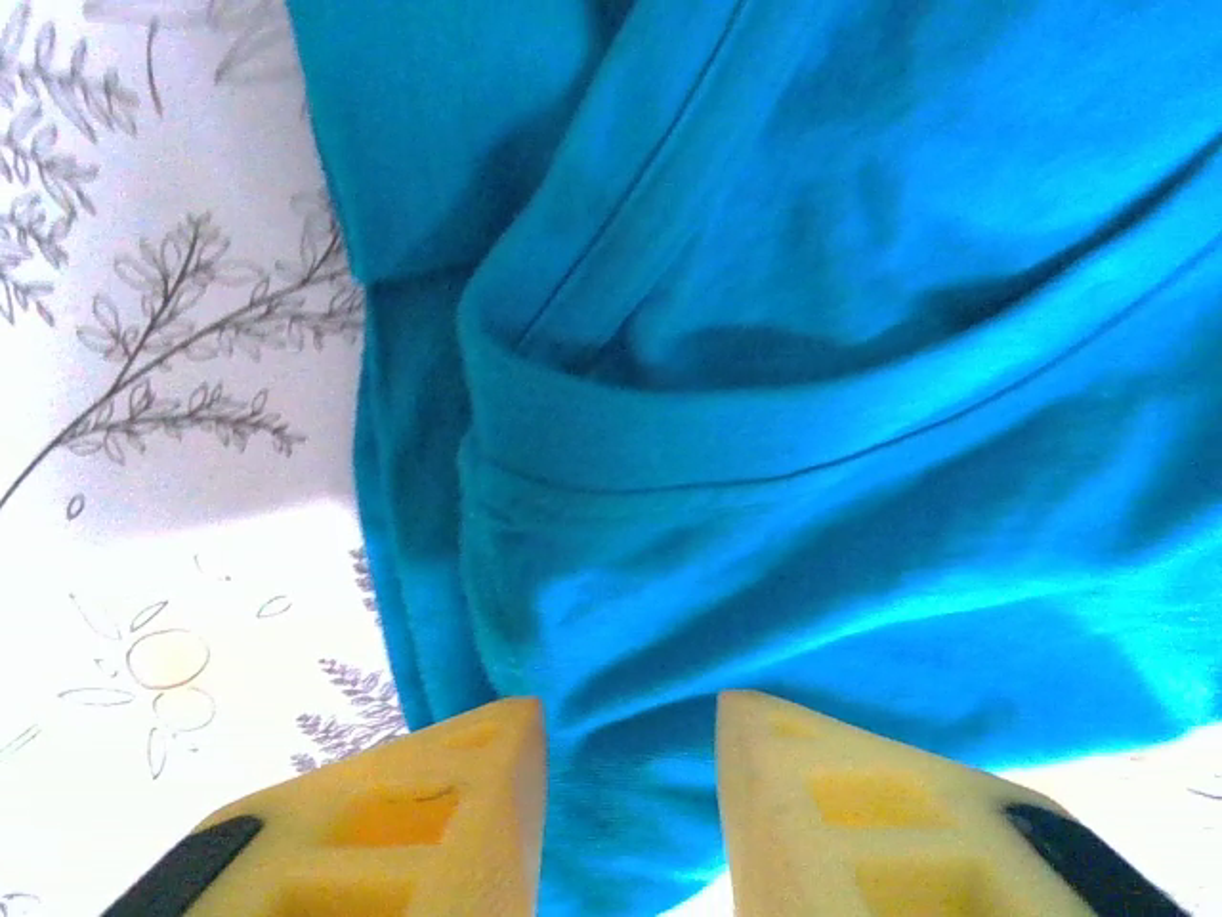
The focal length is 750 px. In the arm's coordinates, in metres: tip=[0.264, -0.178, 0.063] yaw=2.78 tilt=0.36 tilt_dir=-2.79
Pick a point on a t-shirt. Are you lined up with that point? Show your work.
T-shirt: at (791, 373)
Where the gripper would land: (581, 634)
Offset right in the image ≈ 0.035 m
Offset up in the image ≈ 0.041 m
Image right, in the arm's axes = (cos(yaw), sin(yaw)) = (cos(2.78), sin(2.78)) = (-0.935, 0.354)
Image up, in the arm's axes = (-sin(yaw), cos(yaw)) = (-0.354, -0.935)
Move = offset right × image right + offset up × image up = 0.035 × (-0.935, 0.354) + 0.041 × (-0.354, -0.935) = (-0.047, -0.026) m
Goal = tip + move = (0.264, -0.178) + (-0.047, -0.026) = (0.217, -0.204) m
Distance to move = √((-0.047)² + (-0.026)²) = 0.054 m
Lined up (within 0.02 m)? 0.054 ≥ 0.02, so no
